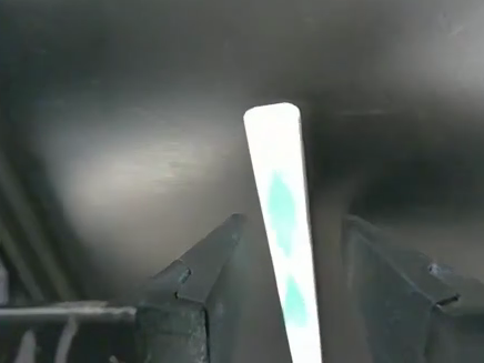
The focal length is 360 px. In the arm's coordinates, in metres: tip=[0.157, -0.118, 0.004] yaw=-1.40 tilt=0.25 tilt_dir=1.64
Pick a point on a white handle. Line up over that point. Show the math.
White handle: at (281, 230)
Where the gripper would land: (296, 225)
Offset right in the picture ≈ -0.004 m
Offset up in the picture ≈ -0.002 m
Picture right, in the arm's axes = (cos(yaw), sin(yaw)) = (cos(-1.40), sin(-1.40)) = (0.170, -0.985)
Picture up, in the arm's axes = (-sin(yaw), cos(yaw)) = (0.985, 0.170)
Move = offset right * picture right + offset up * picture up = -0.004 * (0.170, -0.985) + (-0.002) * (0.985, 0.170) = (-0.003, 0.004) m
Goal = tip + move = (0.157, -0.118) + (-0.003, 0.004) = (0.154, -0.114) m
Distance to move = sqrt((-0.003)^2 + 0.004^2) = 0.005 m
Lined up already (within 0.02 m)? 0.005 < 0.02, so yes
